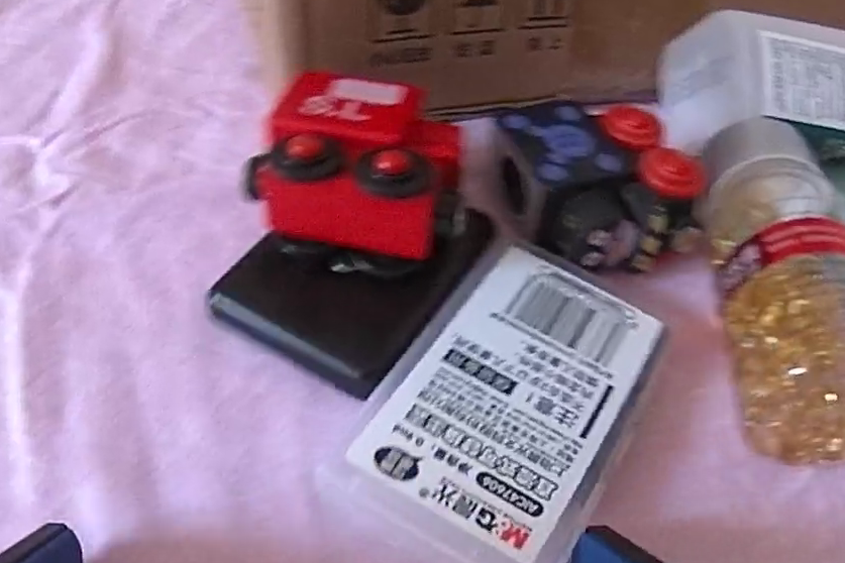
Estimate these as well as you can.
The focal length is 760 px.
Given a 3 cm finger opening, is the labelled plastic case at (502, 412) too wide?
Yes.
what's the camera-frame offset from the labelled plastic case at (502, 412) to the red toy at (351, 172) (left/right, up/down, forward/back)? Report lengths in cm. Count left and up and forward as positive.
+3, +5, +1
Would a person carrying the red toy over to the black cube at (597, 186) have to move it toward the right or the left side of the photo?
right
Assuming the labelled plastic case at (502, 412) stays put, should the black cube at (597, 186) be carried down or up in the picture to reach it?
down
